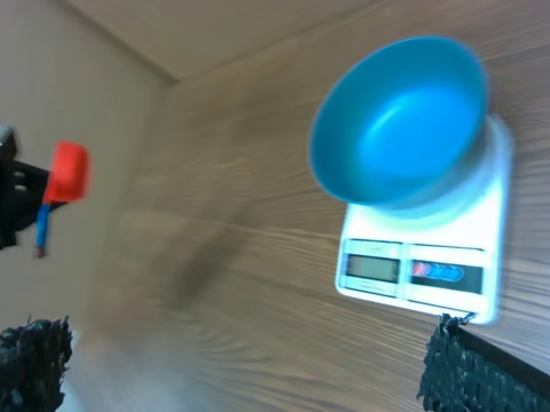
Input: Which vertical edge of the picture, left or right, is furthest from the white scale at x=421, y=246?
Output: left
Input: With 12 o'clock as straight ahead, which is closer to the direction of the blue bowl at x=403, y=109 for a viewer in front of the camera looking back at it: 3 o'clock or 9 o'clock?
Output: 9 o'clock
